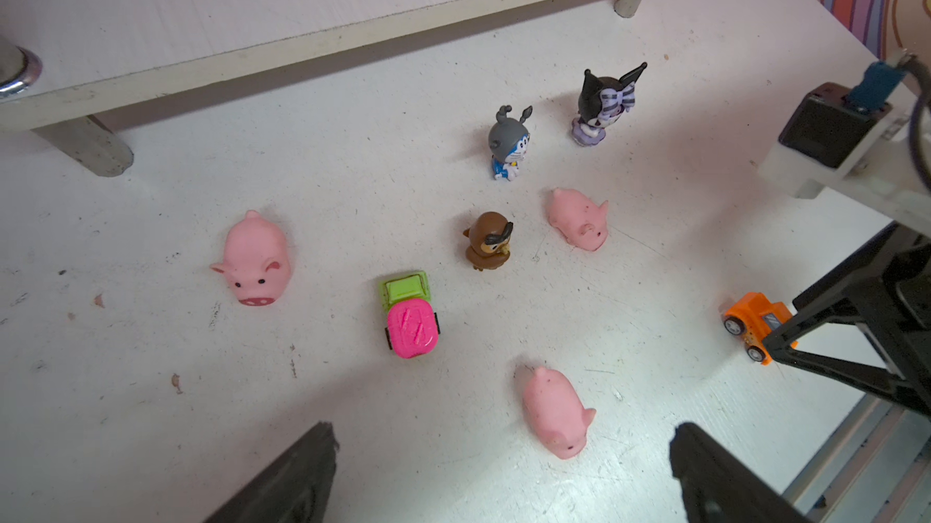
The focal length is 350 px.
Between the grey figurine @ x=509, y=134 and the brown figurine @ x=488, y=251, the one closer to the gripper's fingertips is the brown figurine.
For the brown figurine @ x=488, y=251 to get to the pink pig @ x=255, y=269, it must be dragged across the image to the left.
Sliding the pink pig @ x=255, y=269 over to the grey figurine @ x=509, y=134 would move it in the image in this vertical direction: up.
